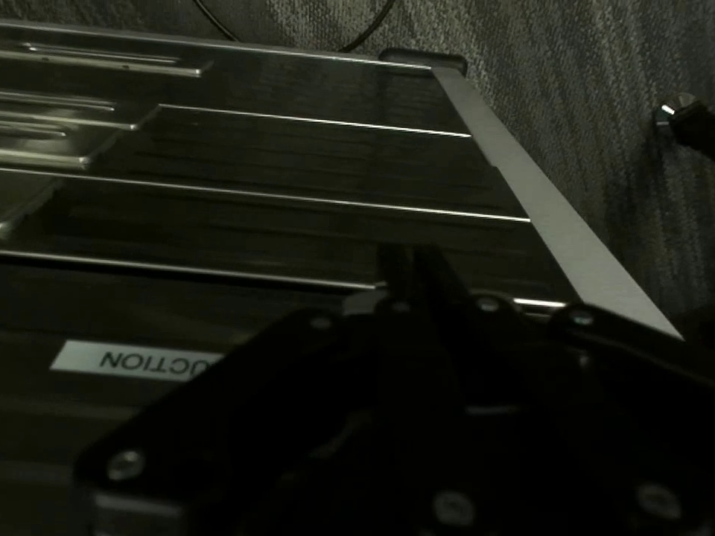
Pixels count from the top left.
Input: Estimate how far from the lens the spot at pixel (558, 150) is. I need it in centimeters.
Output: 100.2 centimeters
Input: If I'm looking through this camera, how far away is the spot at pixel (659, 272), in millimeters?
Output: 1124 millimeters
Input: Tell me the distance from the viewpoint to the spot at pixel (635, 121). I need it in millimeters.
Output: 978 millimeters
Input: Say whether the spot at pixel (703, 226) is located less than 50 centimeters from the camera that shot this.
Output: no
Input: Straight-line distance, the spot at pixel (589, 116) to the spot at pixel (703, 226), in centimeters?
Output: 33.2 centimeters
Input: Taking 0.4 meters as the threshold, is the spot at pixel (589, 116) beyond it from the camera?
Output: yes
